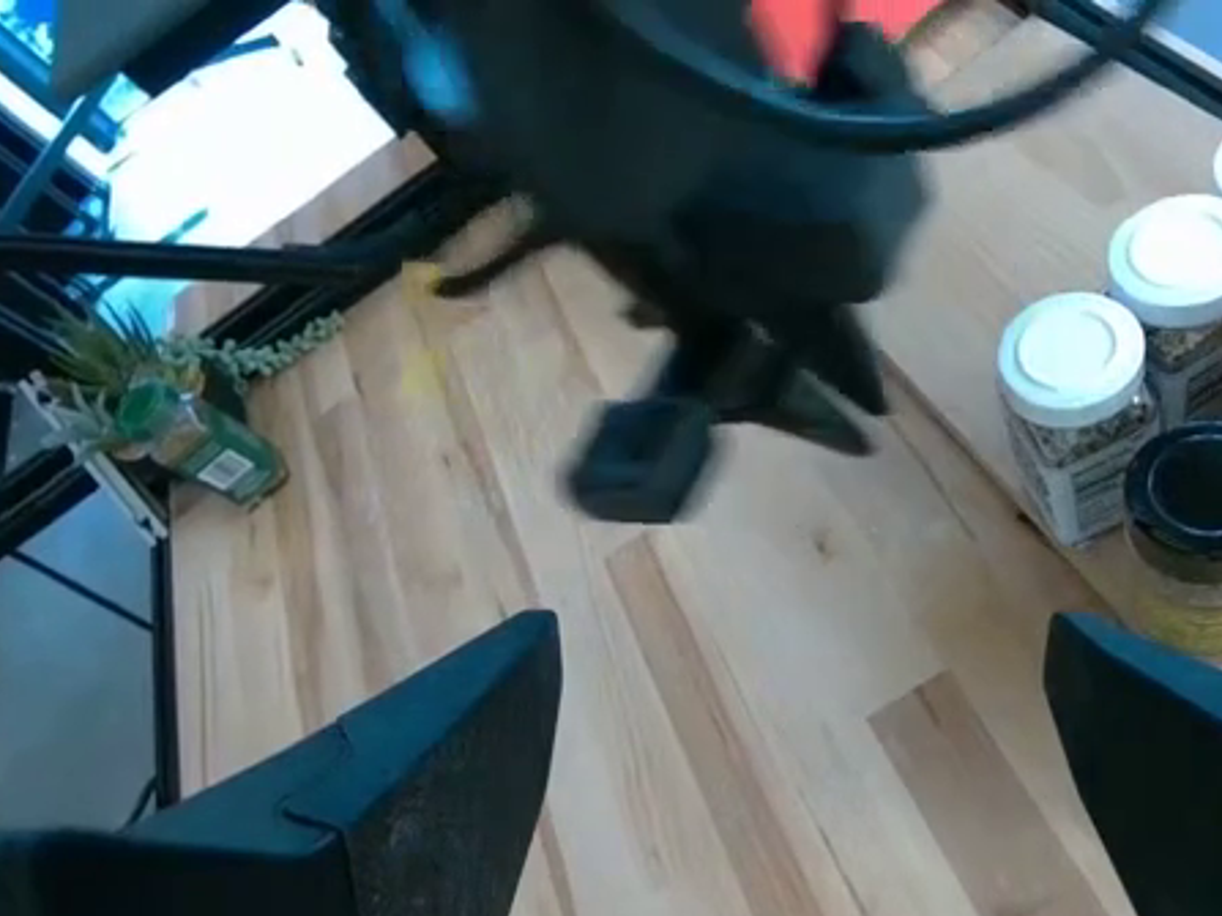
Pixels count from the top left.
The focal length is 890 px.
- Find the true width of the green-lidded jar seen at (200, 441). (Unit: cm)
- 5.3 cm
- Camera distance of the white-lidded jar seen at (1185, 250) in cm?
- 28.1 cm
